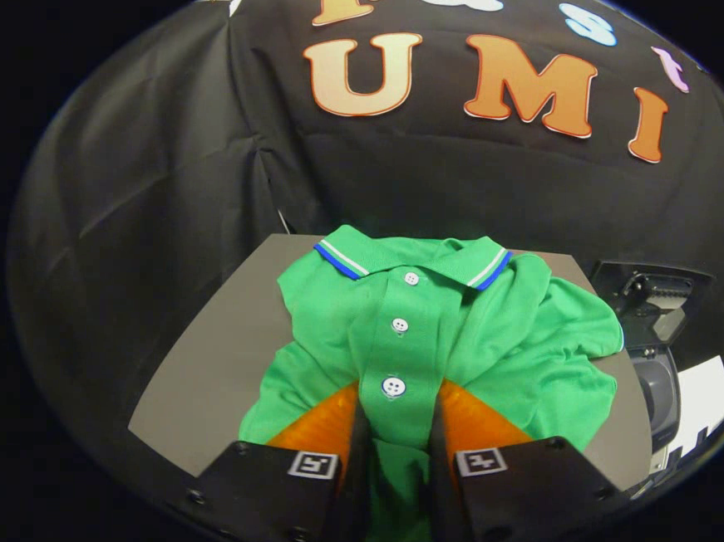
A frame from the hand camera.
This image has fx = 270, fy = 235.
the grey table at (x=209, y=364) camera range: 21.4cm.
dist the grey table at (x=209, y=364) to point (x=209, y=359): 0.7cm.
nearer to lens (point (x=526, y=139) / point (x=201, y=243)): Point (x=526, y=139).
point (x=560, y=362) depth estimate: 14.1cm.
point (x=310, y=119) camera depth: 72.2cm.
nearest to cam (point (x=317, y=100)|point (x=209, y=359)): Point (x=209, y=359).
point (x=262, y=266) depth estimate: 33.6cm.
